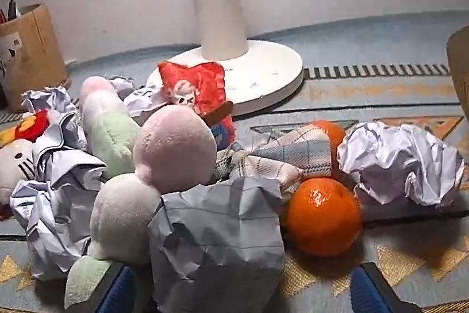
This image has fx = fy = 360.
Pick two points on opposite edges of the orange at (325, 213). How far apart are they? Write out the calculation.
Real size ~ 3.9 cm
Edges: (306, 253), (341, 183)
Size in pixels = sqrt((341 - 306)**2 + (253 - 183)**2) = 78 px
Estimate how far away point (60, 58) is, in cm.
39.9
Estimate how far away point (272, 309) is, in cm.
16.3
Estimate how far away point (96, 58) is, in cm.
44.3
